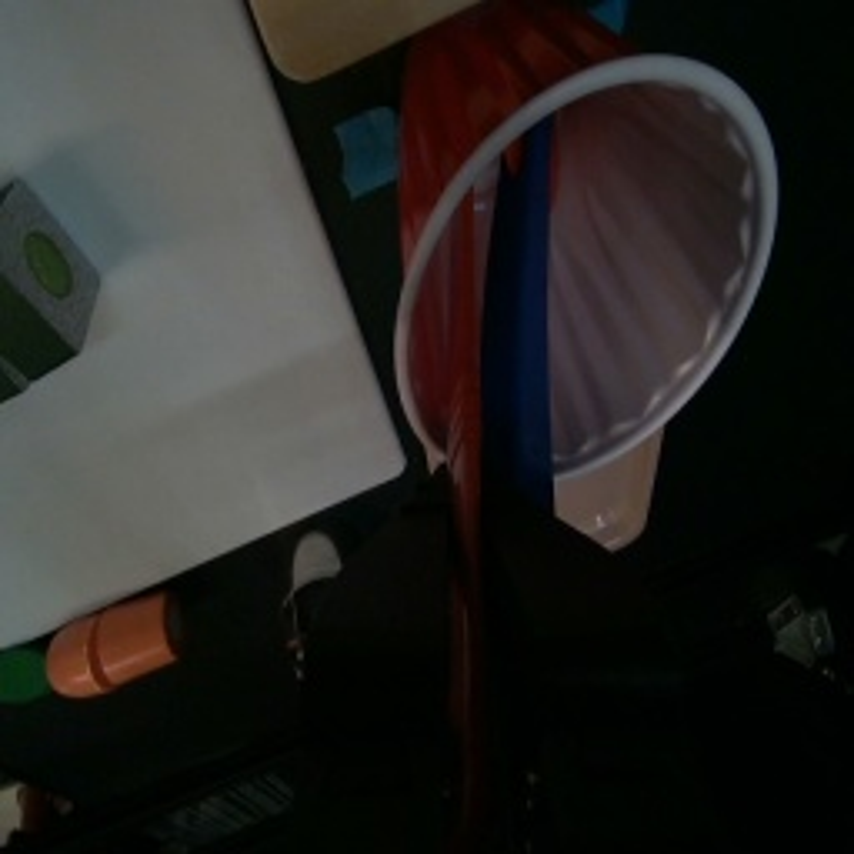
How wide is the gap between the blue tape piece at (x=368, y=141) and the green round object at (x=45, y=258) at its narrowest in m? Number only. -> 0.11
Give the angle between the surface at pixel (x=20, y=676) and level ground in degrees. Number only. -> 15
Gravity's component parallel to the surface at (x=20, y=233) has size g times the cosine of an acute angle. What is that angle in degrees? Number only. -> 4
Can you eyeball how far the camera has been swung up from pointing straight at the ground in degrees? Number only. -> 47
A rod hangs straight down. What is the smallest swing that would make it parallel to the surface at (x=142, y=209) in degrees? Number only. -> 89
